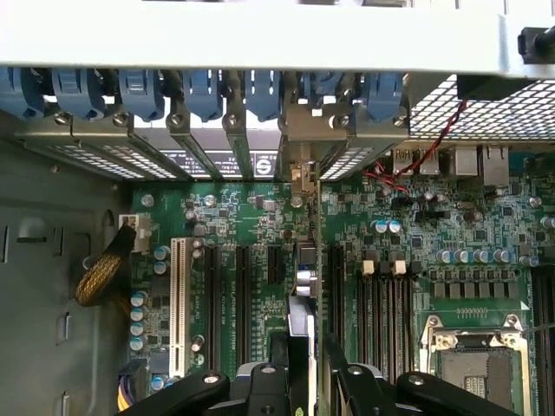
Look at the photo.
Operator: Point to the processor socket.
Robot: x=477, y=364
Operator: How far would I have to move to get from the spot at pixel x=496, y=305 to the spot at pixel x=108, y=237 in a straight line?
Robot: 26.1 centimetres
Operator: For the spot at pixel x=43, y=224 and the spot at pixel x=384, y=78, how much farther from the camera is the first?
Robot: 4.1 centimetres
